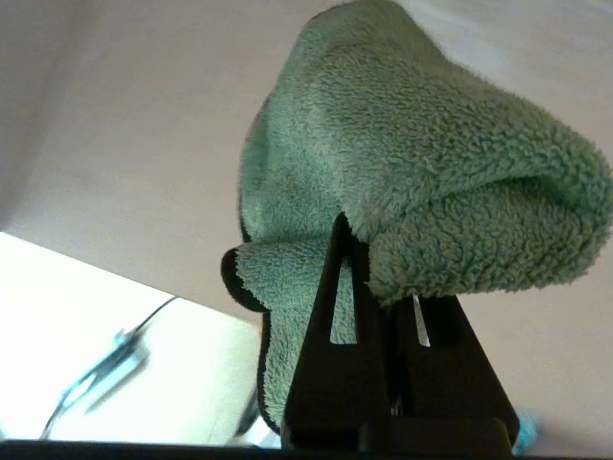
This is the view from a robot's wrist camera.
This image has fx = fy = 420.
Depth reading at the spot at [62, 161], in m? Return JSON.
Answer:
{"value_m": 0.346}
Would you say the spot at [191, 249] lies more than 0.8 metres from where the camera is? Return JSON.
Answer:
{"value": false}
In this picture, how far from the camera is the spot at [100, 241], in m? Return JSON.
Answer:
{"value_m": 0.353}
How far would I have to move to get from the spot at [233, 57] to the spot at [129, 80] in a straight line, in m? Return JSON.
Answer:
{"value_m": 0.085}
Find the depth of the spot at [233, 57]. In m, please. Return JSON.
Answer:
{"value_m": 0.356}
